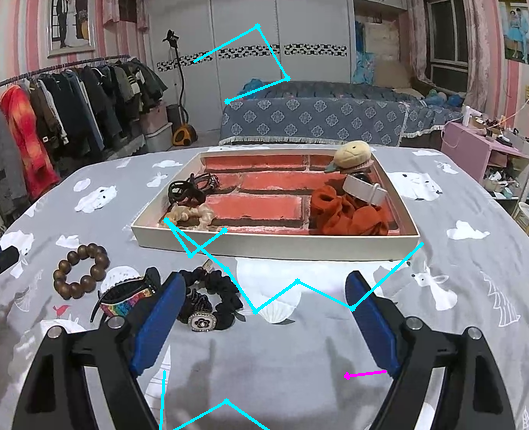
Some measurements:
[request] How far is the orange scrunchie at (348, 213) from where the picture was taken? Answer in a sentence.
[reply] The camera depth at the orange scrunchie at (348, 213) is 26.6 centimetres.
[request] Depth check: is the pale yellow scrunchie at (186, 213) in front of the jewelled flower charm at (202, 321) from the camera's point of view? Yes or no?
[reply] No
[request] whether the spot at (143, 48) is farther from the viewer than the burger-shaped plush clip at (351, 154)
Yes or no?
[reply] Yes
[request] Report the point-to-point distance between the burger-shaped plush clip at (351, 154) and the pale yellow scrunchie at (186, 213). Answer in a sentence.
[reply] As the crow flies, the burger-shaped plush clip at (351, 154) to the pale yellow scrunchie at (186, 213) is 22.2 centimetres.
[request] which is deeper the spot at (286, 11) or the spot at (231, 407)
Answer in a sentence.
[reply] Seen from the camera, of the spot at (286, 11) and the spot at (231, 407) the further one is the spot at (286, 11).
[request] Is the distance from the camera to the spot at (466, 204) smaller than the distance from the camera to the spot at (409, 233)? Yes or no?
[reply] No
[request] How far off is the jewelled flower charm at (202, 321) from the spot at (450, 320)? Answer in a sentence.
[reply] In the real scene, the spot at (450, 320) and the jewelled flower charm at (202, 321) are separated by 21.9 centimetres, point to point.
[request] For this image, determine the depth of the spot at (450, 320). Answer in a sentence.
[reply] The distance between the camera and the spot at (450, 320) comes out to 15.0 centimetres.
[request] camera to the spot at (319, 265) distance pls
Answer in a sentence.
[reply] In camera coordinates, the spot at (319, 265) has a depth of 23.2 centimetres.
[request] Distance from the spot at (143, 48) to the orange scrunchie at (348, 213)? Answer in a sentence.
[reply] The estimated distance from the spot at (143, 48) to the orange scrunchie at (348, 213) is 390.5 centimetres.
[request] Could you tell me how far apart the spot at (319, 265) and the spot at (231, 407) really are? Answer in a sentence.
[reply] A string stretched from the spot at (319, 265) to the spot at (231, 407) would measure 15.7 centimetres.
